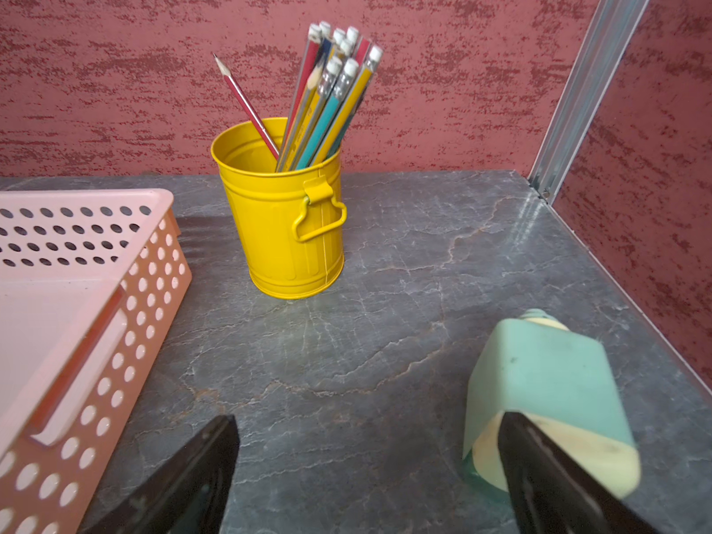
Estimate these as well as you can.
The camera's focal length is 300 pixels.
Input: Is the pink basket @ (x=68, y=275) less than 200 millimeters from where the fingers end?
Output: nope
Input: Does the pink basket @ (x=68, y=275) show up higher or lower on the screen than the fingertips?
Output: higher
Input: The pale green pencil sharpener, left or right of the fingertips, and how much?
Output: 81 millimeters to the right
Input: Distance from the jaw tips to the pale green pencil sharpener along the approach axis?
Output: 39 millimeters
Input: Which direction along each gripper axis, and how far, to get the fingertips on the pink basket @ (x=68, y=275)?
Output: 270 millimeters to the left / 44 millimeters down / 172 millimeters forward
